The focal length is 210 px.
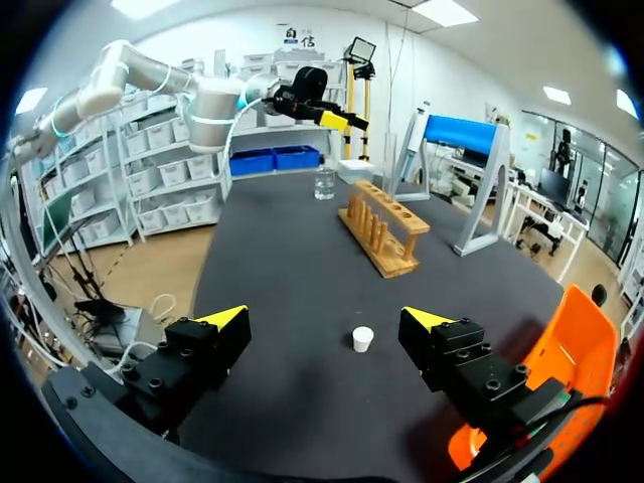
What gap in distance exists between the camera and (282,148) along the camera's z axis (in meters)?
2.295

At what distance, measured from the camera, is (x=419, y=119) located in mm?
443

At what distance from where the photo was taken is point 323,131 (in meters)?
2.339

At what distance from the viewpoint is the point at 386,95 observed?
7.442 ft

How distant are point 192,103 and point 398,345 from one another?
1.876 ft

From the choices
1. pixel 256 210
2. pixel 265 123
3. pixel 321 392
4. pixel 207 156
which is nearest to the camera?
pixel 321 392

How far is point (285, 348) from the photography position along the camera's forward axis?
0.710ft

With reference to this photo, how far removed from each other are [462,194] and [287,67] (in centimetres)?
276.1

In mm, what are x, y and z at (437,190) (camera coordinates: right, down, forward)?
(1516, -617, 2587)

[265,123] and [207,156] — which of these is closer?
[207,156]

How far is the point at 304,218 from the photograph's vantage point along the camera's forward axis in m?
0.504

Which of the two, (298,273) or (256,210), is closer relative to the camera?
(298,273)

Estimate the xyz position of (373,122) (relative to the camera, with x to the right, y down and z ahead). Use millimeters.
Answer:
(609, -1462, 2415)

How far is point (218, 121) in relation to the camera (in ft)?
1.151

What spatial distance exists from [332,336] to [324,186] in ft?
1.461

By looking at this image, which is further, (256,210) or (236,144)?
(236,144)

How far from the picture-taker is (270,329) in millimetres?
239

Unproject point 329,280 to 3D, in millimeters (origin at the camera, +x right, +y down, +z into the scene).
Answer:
(5, 68, 322)

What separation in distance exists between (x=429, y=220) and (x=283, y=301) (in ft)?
1.345

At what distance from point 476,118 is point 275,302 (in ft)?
14.573

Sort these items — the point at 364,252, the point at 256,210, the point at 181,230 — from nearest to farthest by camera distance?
1. the point at 364,252
2. the point at 256,210
3. the point at 181,230

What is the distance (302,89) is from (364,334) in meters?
0.400

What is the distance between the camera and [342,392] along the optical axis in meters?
0.169
